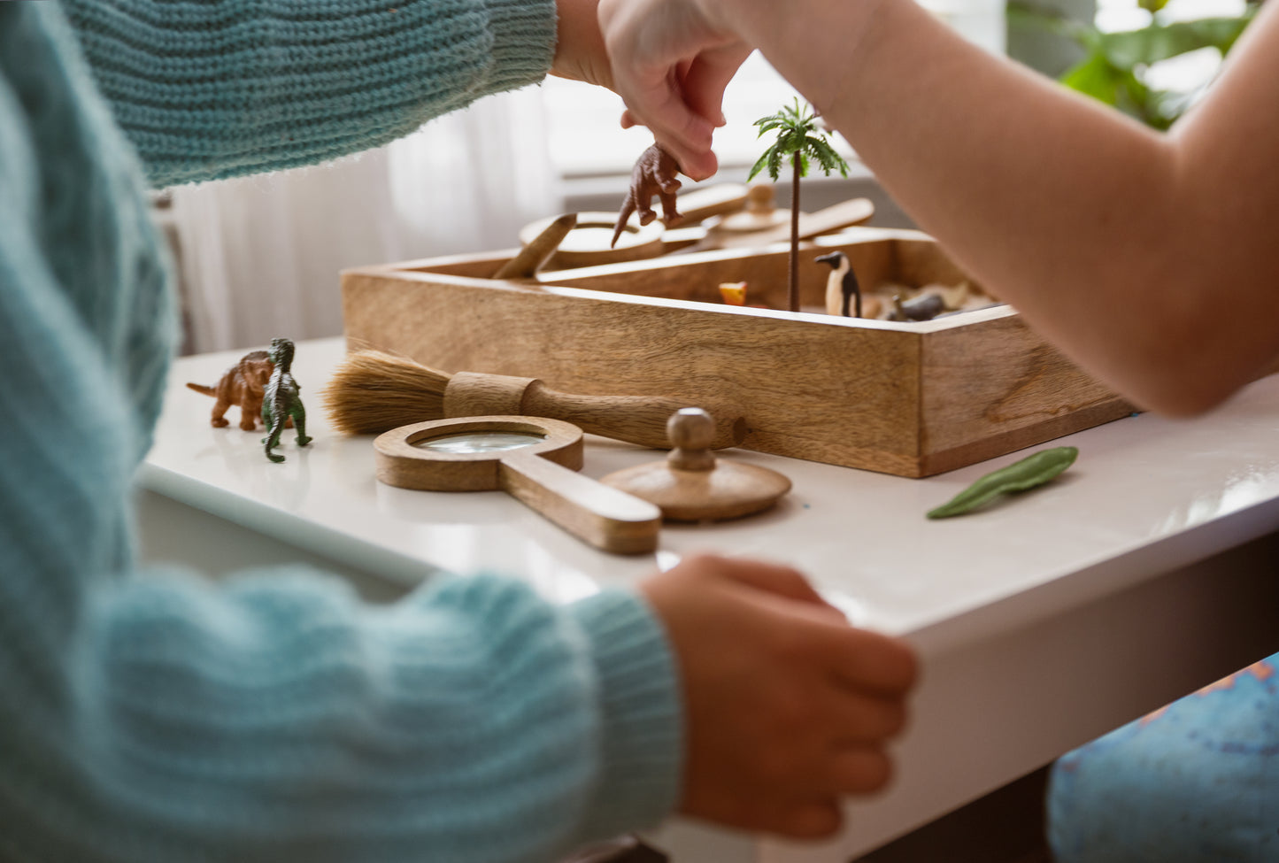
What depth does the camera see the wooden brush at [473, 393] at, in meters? Somewhere near 0.824m.
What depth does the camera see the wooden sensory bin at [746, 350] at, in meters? Somewhere near 0.789m.
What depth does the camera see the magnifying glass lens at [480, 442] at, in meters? Somewhere near 0.786m.
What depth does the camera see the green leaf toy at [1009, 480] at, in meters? Somewhere near 0.708m.
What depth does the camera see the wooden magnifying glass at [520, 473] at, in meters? Somewhere near 0.724m.
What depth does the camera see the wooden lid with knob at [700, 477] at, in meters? Somewhere near 0.705m.
